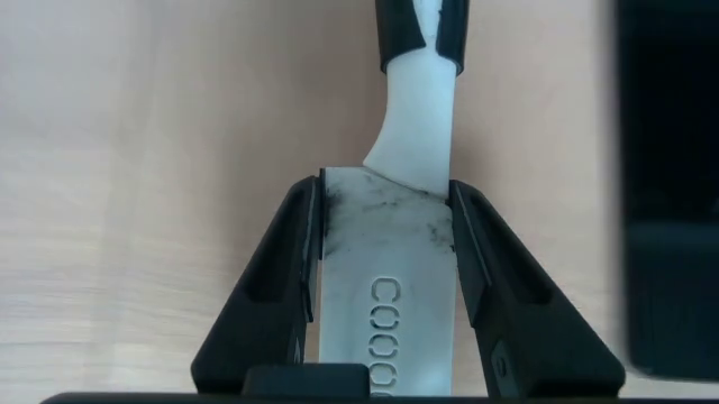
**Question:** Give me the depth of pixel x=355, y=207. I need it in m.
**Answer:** 0.13 meters

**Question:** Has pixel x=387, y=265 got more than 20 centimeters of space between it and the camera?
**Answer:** no

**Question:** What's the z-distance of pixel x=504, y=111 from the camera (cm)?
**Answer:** 20 centimeters

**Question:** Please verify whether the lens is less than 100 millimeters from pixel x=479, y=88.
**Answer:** no

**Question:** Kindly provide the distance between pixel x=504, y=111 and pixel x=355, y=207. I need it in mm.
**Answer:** 117 millimeters

